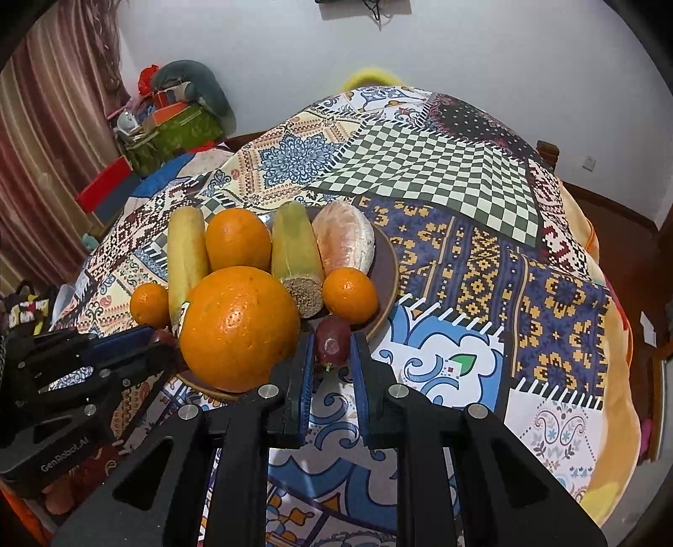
From the lens, pixel <132, 213> is about 12.4 inches away.
As far as I can tell, pixel <162, 392> is 6.1 inches from the camera.
Pixel <170, 120> appears at a camera distance of 41.3 inches.
The estimated distance from pixel <223, 318> to pixel <301, 152> is 12.8 inches.
Subtracting the depth of pixel <223, 318> from that of pixel <329, 384> gives 1.3 inches.
Along the camera's viewing axis, pixel <388, 264> is 6.8 inches out.
